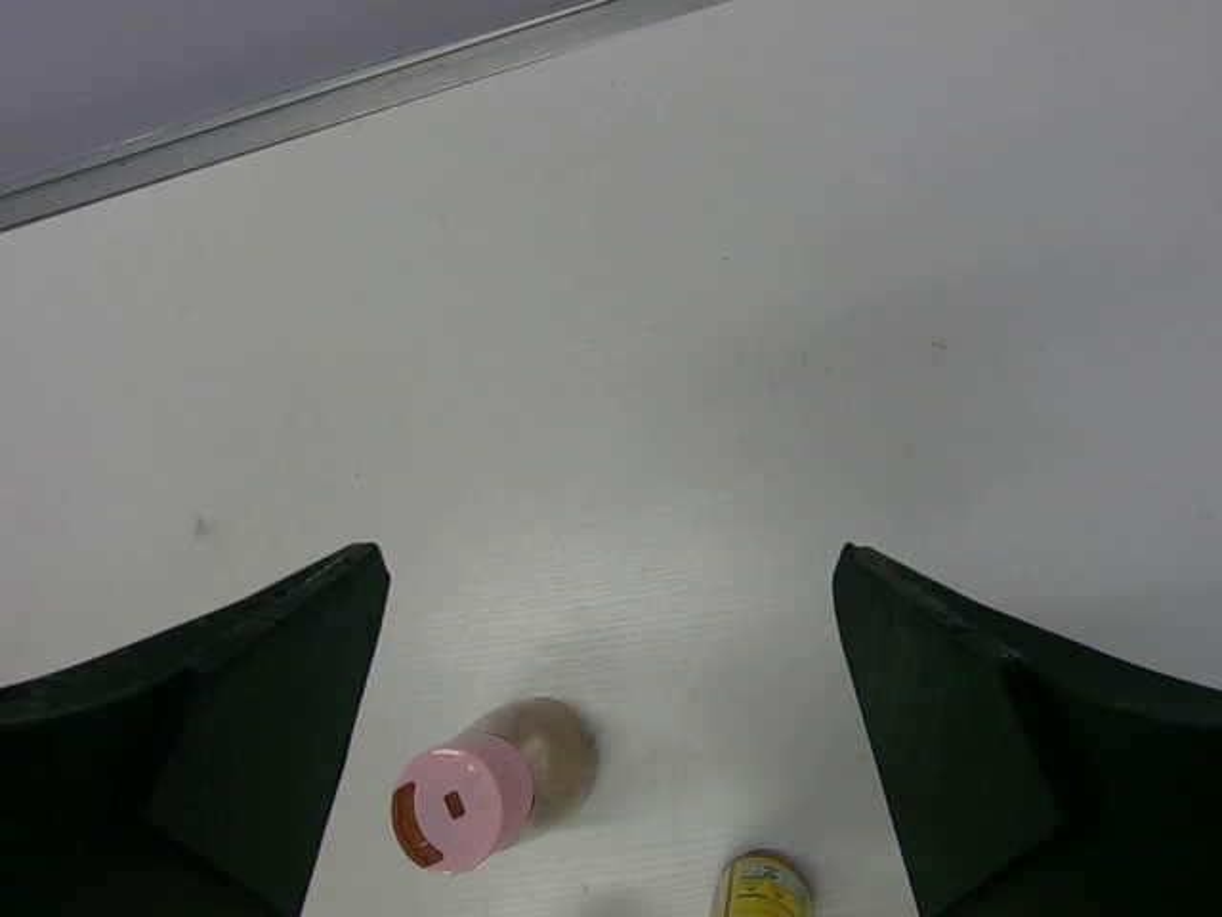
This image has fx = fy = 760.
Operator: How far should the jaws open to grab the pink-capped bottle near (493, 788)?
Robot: 51 mm
